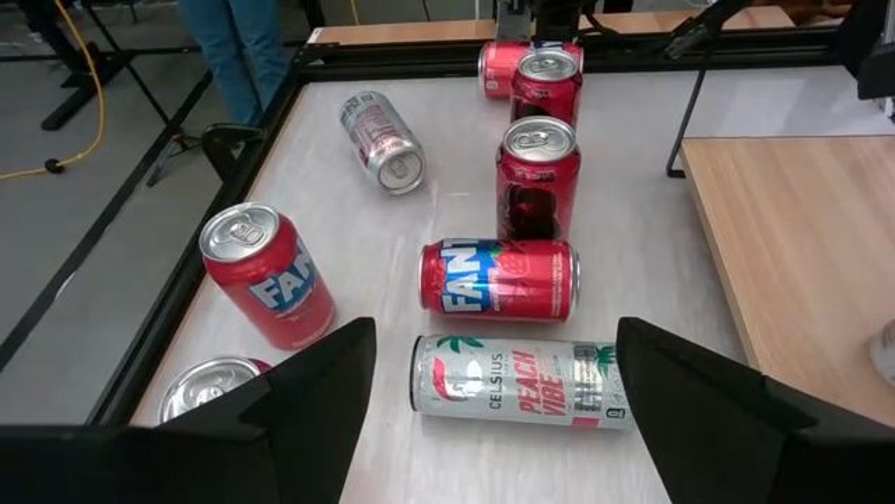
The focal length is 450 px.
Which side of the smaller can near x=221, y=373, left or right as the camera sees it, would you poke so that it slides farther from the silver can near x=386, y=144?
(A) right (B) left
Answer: A
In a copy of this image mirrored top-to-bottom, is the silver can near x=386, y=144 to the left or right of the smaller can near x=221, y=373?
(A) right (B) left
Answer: A
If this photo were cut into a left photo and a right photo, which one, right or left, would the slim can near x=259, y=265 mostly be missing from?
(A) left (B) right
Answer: B
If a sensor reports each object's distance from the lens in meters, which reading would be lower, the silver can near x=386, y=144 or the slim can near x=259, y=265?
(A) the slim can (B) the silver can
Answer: A
